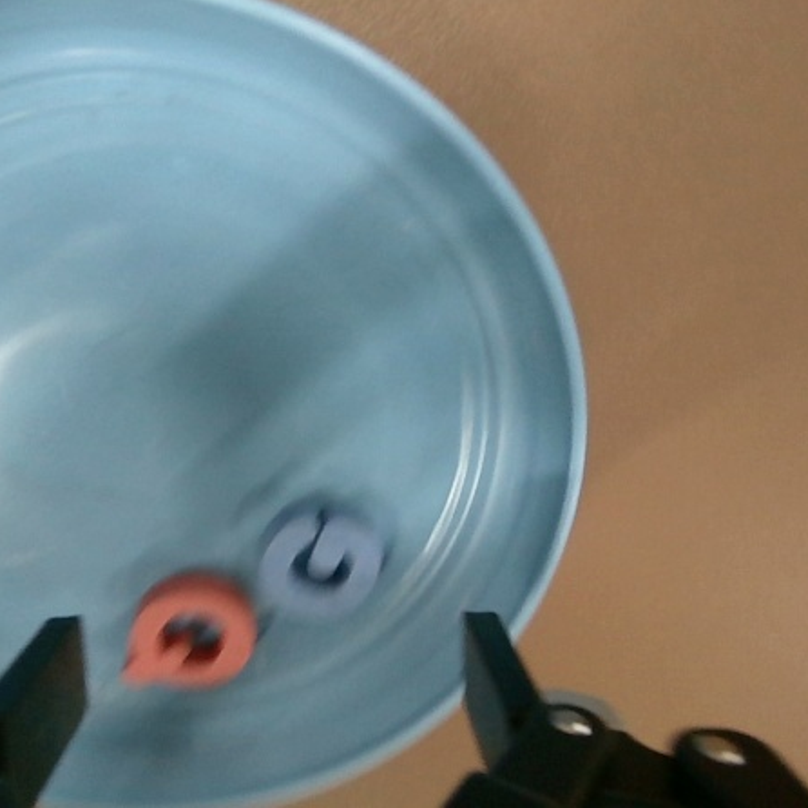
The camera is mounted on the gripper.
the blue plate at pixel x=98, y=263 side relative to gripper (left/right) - Left
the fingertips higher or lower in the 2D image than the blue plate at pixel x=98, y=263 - Lower
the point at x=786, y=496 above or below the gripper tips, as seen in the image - Above
